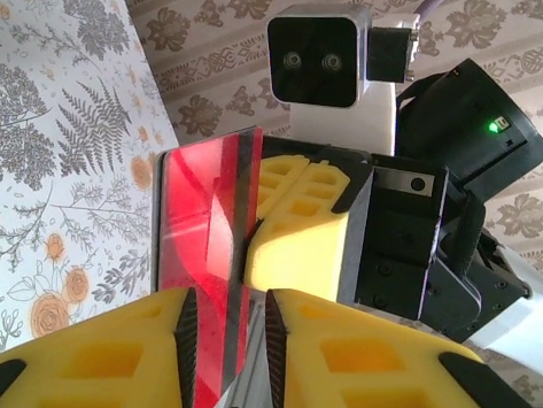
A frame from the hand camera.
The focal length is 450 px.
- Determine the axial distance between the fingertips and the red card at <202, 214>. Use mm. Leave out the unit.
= 25
